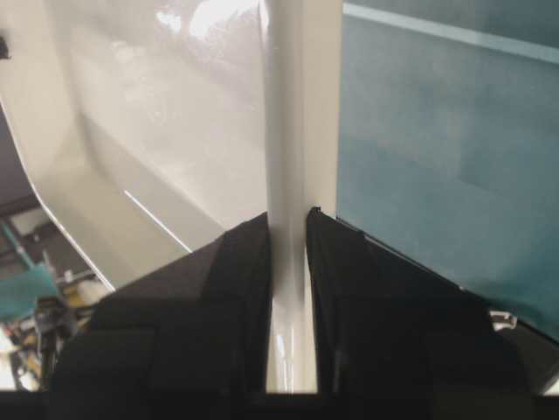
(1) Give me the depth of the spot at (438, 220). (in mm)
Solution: 685 mm
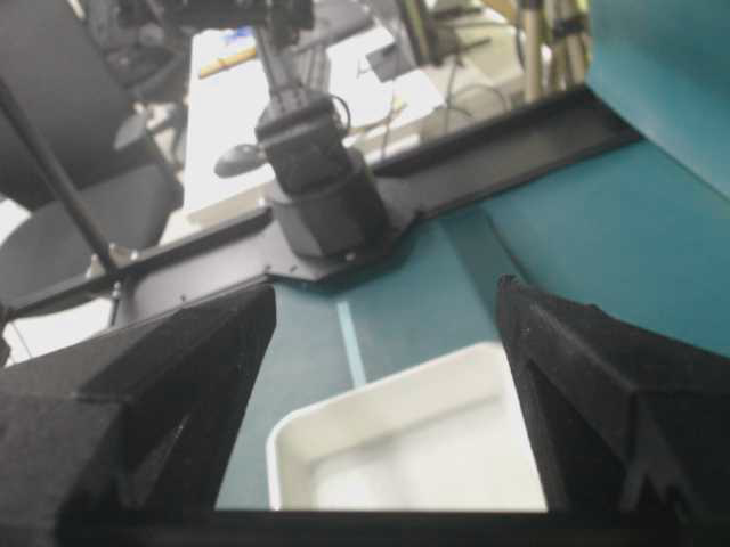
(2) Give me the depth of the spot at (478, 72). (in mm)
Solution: 1188 mm
